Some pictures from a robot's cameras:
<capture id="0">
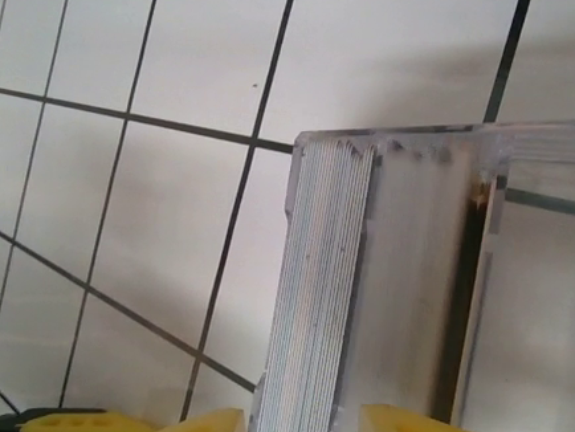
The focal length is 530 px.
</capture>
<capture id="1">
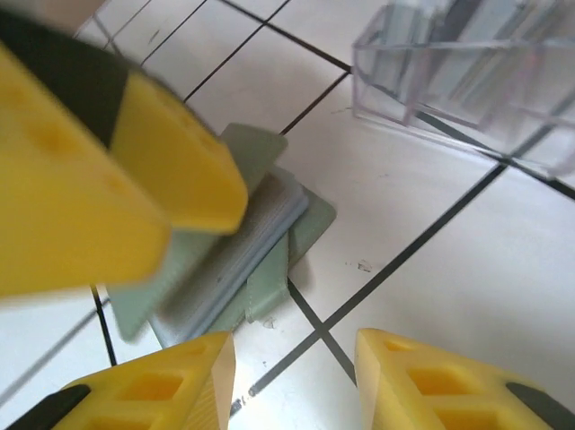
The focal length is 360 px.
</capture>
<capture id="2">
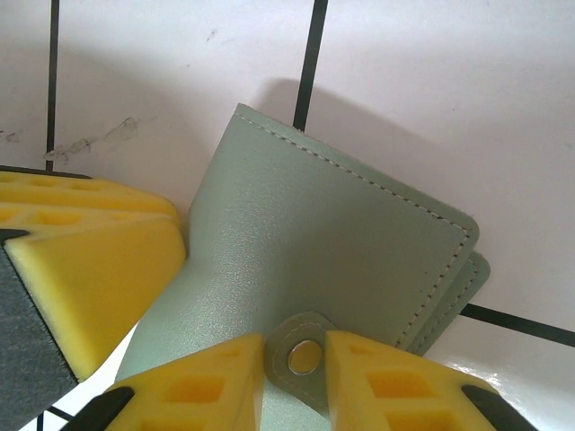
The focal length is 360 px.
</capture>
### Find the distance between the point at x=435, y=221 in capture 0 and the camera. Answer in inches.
6.1 inches

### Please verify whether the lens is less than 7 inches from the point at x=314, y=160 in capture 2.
Yes

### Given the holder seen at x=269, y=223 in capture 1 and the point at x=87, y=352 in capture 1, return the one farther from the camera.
The point at x=87, y=352 in capture 1

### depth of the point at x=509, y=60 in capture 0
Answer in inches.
6.6 inches

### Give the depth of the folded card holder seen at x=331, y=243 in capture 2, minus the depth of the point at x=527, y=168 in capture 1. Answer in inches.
-1.7 inches

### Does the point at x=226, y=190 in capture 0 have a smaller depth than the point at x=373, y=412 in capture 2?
No

